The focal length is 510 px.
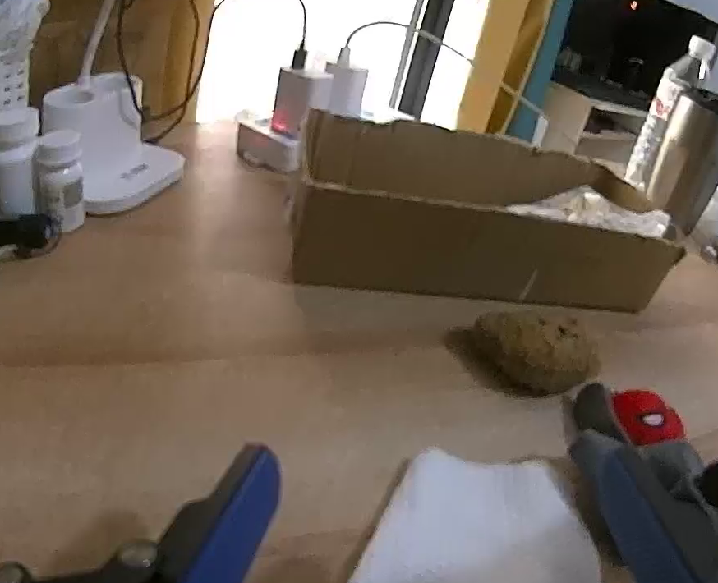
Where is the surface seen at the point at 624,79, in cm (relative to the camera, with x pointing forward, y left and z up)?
(165.5, -100.7, 86.1)

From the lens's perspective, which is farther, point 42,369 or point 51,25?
point 51,25

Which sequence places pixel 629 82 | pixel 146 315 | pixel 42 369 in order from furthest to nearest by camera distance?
1. pixel 629 82
2. pixel 146 315
3. pixel 42 369

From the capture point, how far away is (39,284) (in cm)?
25.2

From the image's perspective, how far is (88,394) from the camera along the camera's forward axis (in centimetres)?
20.2

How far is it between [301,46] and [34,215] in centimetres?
25.0

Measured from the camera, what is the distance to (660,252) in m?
0.292

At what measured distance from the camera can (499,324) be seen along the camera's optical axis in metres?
0.257

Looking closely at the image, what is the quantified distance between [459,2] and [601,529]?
1338 mm

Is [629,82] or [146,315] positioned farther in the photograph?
[629,82]

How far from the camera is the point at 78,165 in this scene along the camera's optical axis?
283 millimetres

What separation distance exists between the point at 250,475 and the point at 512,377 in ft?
0.588

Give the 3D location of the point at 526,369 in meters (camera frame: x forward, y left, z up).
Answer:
(0.240, -0.084, -0.039)

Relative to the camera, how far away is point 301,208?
0.872 ft

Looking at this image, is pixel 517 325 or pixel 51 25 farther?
pixel 51 25

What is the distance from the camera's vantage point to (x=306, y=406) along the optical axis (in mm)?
222

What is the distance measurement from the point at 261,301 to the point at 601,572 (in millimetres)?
218

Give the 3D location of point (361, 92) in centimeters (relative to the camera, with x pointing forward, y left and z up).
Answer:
(48.0, 0.2, 20.0)

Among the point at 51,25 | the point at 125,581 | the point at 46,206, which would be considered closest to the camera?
the point at 125,581

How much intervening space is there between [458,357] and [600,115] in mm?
1476

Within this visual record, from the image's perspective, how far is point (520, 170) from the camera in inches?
15.18

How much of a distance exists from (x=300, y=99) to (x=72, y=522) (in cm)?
34.7

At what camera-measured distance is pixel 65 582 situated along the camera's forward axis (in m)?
0.068
